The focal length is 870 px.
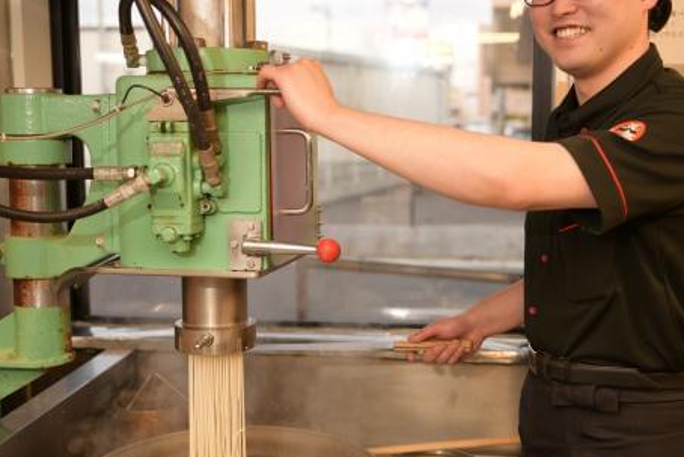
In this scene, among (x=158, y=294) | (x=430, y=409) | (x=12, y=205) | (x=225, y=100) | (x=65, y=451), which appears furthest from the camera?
(x=158, y=294)

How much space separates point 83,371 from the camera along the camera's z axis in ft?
7.35

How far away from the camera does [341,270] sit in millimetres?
2973

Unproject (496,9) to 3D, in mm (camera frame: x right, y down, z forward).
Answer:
(483, -683, 2710)

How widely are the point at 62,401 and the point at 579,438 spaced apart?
1119mm

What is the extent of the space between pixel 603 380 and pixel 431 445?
54 cm

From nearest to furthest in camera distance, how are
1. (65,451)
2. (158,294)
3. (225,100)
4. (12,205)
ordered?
(225,100), (12,205), (65,451), (158,294)

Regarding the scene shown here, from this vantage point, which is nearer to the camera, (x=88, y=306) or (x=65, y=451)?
(x=65, y=451)

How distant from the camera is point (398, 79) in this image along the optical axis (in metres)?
2.79

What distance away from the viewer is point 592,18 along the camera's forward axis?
5.47ft

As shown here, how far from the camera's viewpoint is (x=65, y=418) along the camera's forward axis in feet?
6.41

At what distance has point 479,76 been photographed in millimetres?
2784

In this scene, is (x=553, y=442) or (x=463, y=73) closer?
(x=553, y=442)

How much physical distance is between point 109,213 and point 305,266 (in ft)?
4.77

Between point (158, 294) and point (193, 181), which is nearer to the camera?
point (193, 181)

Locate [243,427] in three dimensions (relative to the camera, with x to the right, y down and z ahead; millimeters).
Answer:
(-184, 371, 1622)

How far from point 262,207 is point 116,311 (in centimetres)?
169

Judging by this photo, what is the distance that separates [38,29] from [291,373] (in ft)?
4.15

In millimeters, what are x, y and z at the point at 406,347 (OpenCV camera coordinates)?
(154, 286, 2085)

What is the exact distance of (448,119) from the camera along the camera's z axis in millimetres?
2879

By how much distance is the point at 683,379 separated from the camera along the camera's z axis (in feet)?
5.53

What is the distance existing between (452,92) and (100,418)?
149 cm

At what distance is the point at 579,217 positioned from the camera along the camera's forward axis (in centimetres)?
147
